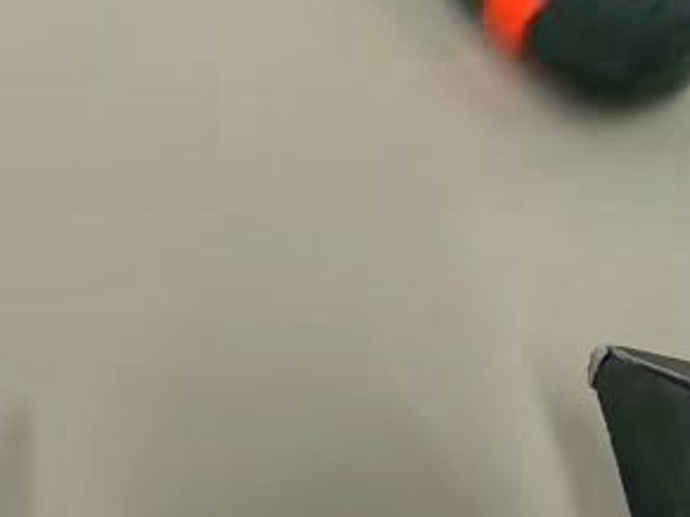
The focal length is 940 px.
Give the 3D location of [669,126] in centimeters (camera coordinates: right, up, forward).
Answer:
(5.3, 2.2, 16.7)

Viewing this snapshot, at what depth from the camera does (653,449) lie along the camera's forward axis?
94mm

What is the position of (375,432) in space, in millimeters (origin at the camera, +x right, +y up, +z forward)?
(4, -22, 118)

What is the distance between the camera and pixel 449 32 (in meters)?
0.183

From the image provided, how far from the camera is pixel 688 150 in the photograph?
163mm

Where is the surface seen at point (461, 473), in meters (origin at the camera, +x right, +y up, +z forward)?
(0.014, -0.026, 0.116)

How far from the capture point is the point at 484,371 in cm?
12.7

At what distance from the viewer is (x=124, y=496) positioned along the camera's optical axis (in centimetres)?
11.0

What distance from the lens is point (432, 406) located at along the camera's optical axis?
12.2cm

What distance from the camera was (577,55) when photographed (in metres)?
0.163

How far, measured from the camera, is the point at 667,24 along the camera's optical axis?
0.158 metres

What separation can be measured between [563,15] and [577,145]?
0.070ft

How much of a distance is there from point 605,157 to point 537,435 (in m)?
0.059

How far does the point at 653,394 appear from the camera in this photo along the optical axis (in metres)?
0.096
